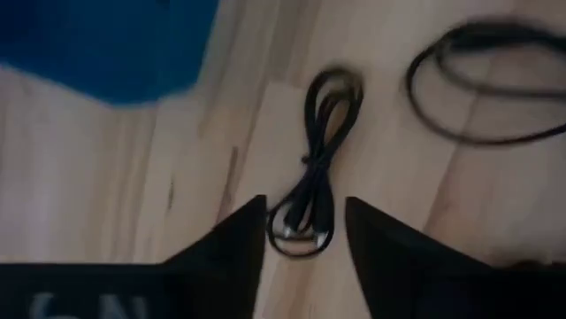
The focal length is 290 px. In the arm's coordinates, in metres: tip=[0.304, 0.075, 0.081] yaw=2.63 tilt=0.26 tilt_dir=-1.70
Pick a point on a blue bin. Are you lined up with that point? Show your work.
Blue bin: at (117, 48)
Going straight down, the gripper lands at: (313, 176)
Gap right in the picture ~ -0.137 m
Gap up in the picture ~ 0.091 m
Picture right, in the arm's axes = (cos(yaw), sin(yaw)) = (cos(2.63), sin(2.63)) = (-0.872, 0.490)
Picture up, in the arm's axes = (-sin(yaw), cos(yaw)) = (-0.490, -0.872)
Move = gap right * picture right + gap up * picture up = -0.137 * (-0.872, 0.490) + 0.091 * (-0.490, -0.872) = (0.075, -0.146) m
Target = tip + move = (0.304, 0.075) + (0.075, -0.146) = (0.379, -0.071) m
Length of the move = sqrt(0.075**2 + (-0.146)**2) = 0.164 m
Lined up (within 0.02 m)? 0.164 >= 0.02, so no
